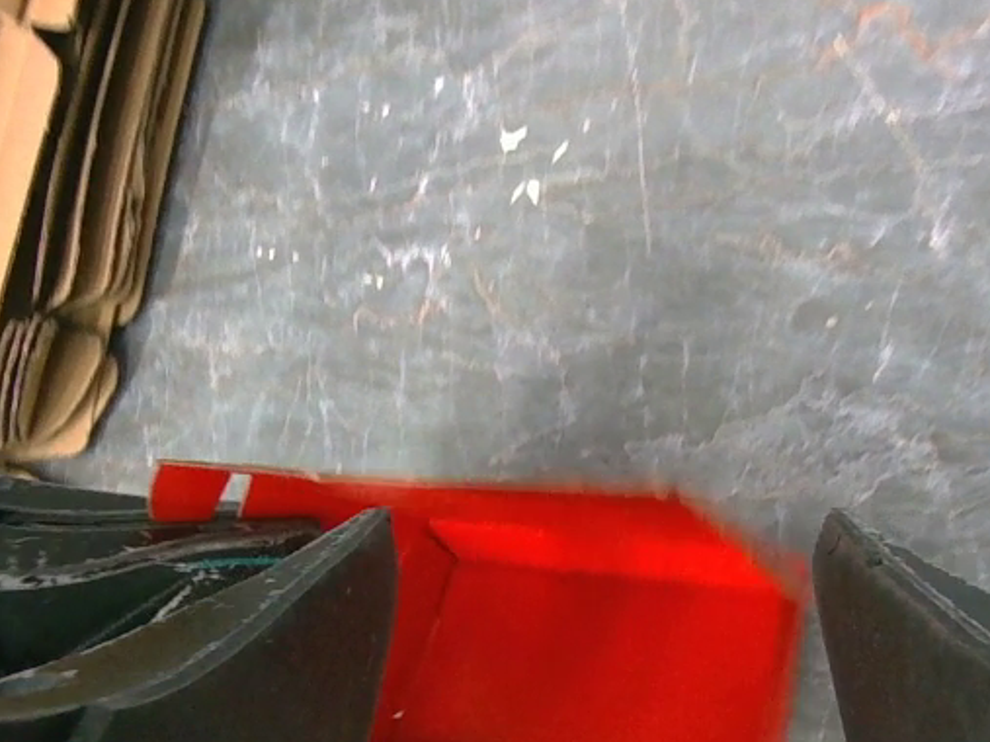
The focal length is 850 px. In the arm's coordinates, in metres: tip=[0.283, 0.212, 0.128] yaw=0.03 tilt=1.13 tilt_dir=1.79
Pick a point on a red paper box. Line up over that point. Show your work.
Red paper box: pixel (590, 680)
Going straight down, the gripper lands at: (745, 557)
Error right in the image ~ -0.049 m
Error up in the image ~ -0.036 m
Image right, in the arm's axes = (cos(yaw), sin(yaw)) = (cos(0.03), sin(0.03)) = (1.000, 0.030)
Image up, in the arm's axes = (-sin(yaw), cos(yaw)) = (-0.030, 1.000)
Move = error right * image right + error up * image up = -0.049 * (1.000, 0.030) + (-0.036) * (-0.030, 1.000) = (-0.048, -0.037) m
New position = tip + move = (0.283, 0.212) + (-0.048, -0.037) = (0.235, 0.175) m
Distance to move = sqrt((-0.048)**2 + (-0.037)**2) = 0.061 m
Lined up before moving (within 0.02 m)? 0.061 >= 0.02, so no
